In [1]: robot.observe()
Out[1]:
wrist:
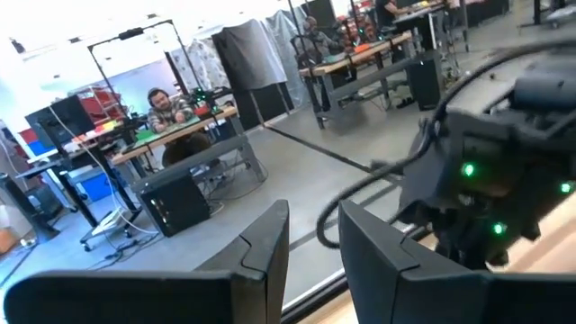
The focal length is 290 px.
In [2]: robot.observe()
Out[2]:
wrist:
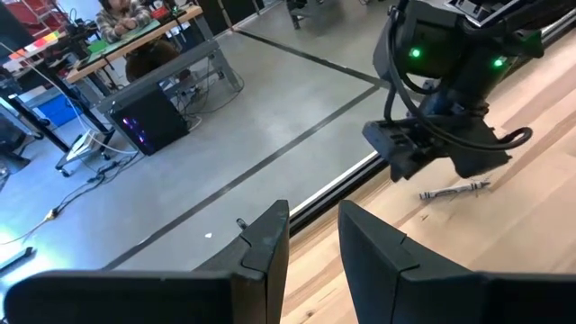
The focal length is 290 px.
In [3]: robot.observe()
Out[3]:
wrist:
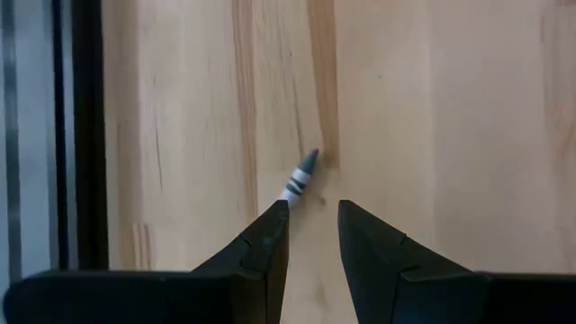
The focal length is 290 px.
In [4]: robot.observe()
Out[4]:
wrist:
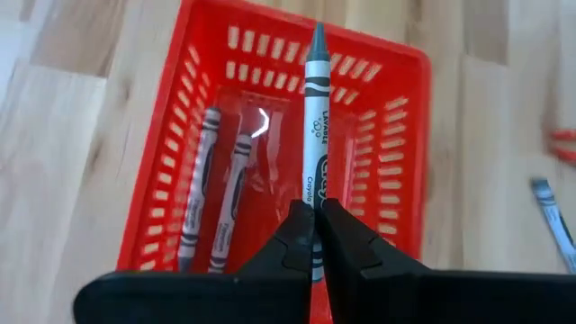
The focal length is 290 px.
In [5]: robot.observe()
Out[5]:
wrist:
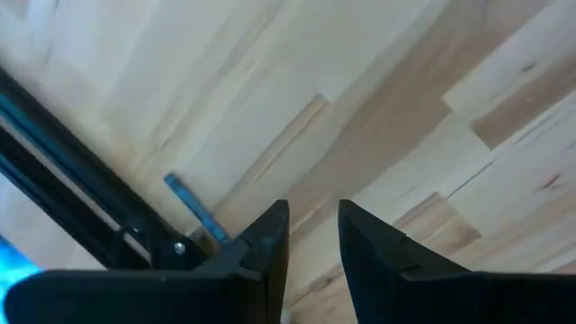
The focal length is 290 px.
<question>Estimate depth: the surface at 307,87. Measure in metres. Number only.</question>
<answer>0.19</answer>
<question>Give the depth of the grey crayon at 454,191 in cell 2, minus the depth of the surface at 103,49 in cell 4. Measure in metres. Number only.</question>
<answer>0.25</answer>
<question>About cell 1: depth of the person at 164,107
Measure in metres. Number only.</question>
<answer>3.01</answer>
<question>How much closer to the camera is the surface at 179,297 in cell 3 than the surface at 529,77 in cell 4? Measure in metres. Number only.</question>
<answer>0.19</answer>
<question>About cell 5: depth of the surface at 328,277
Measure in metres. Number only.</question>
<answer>0.23</answer>
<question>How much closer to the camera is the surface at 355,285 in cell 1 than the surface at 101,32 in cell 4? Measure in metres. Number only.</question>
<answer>0.08</answer>
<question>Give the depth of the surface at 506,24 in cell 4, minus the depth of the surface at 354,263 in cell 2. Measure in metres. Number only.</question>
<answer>0.14</answer>
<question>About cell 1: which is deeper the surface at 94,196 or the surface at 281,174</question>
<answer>surface at 94,196</answer>
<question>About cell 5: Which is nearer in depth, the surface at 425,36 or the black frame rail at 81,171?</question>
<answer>surface at 425,36</answer>
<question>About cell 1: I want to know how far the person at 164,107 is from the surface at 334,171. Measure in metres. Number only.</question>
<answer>1.88</answer>
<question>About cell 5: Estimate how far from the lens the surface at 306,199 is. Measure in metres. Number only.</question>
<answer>0.22</answer>
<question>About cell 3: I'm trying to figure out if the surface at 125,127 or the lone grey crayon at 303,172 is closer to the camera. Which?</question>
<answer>lone grey crayon at 303,172</answer>
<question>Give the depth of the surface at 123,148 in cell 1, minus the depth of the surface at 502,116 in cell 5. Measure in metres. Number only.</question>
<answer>2.69</answer>
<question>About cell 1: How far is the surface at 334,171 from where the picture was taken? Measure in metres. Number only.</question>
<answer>2.97</answer>
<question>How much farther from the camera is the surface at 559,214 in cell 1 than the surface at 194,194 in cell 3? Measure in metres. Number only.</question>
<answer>0.31</answer>
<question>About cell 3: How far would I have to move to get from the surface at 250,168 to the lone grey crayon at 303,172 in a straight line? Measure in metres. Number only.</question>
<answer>0.03</answer>
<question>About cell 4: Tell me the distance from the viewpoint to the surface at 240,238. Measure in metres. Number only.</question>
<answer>0.16</answer>
